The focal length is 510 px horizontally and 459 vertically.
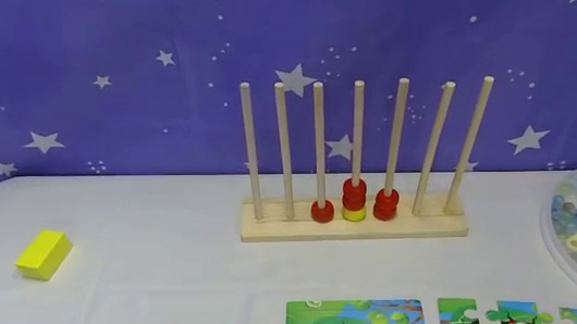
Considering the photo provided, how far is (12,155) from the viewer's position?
71.3 centimetres

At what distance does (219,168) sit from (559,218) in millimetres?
447

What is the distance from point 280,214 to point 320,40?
8.85 inches

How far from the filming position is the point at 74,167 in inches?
28.67

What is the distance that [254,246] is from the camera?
0.604 meters

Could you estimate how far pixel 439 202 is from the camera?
0.644m

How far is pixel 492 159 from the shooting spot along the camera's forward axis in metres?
0.697

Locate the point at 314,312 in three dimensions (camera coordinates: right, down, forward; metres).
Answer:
(0.028, 0.178, 0.525)

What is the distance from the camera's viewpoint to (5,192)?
70.9 cm

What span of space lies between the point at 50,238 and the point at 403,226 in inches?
16.37

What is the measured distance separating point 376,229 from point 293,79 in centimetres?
21.6

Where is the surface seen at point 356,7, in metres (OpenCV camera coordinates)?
(0.069, -0.169, 0.546)

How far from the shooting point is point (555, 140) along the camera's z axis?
0.671 metres

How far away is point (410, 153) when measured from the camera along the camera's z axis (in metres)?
0.687

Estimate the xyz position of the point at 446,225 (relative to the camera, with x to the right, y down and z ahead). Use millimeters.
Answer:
(193, 85, 609)

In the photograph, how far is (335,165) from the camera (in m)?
0.706
